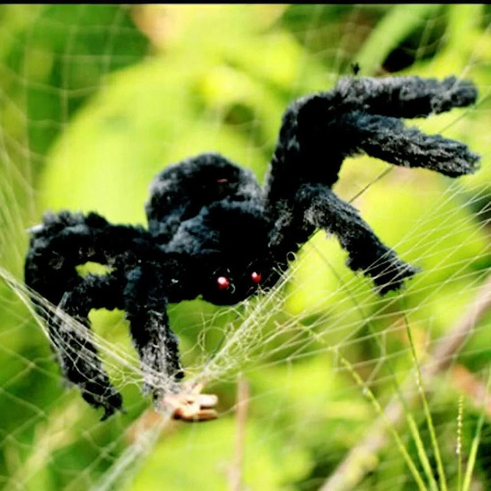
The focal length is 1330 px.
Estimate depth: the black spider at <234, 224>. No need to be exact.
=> approx. 74 centimetres
